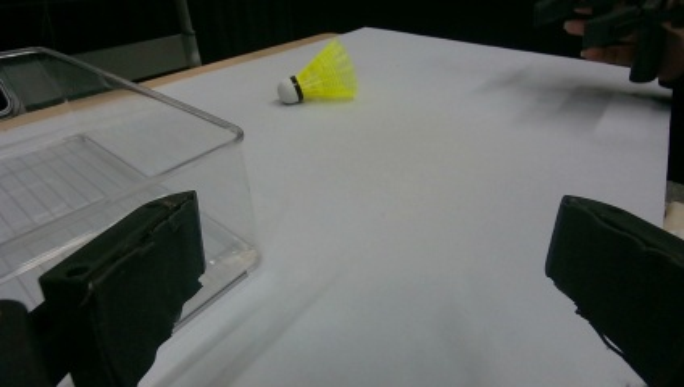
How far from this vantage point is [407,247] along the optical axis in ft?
0.68

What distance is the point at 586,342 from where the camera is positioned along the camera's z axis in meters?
0.16

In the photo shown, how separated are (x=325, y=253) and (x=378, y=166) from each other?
103mm

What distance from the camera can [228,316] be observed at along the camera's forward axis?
6.61 inches

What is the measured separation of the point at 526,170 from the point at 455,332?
171 millimetres

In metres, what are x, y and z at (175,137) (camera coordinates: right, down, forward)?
(-0.095, -0.032, 0.197)

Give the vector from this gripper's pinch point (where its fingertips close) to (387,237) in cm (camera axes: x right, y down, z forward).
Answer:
(1.8, 1.9, 10.1)

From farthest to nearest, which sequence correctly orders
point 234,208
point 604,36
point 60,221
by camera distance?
1. point 604,36
2. point 234,208
3. point 60,221

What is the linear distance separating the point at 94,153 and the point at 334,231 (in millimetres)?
223

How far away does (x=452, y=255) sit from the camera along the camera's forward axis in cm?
20.3

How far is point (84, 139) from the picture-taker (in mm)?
310

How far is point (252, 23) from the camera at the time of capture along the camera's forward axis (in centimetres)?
181.4

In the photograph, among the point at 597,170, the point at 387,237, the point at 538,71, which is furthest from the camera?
the point at 538,71

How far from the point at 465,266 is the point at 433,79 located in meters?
0.32

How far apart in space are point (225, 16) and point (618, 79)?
1792 millimetres

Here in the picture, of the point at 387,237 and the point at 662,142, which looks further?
the point at 662,142

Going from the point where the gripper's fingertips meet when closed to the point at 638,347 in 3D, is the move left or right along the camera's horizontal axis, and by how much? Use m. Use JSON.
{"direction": "right", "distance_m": 0.048}

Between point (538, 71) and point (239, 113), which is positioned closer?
point (239, 113)

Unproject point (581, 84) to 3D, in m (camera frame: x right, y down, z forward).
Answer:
(0.305, -0.140, 0.443)

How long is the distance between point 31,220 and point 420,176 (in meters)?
0.27

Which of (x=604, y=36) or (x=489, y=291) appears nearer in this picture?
(x=489, y=291)

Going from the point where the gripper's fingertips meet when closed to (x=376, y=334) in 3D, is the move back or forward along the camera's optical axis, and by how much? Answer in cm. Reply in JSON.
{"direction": "forward", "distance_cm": 4.9}

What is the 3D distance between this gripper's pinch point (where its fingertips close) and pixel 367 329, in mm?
76

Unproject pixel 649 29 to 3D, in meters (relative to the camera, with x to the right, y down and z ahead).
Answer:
(0.312, -0.167, 0.353)

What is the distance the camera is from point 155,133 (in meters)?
0.21

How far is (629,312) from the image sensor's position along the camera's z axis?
6.8cm

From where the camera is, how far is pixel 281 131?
327mm
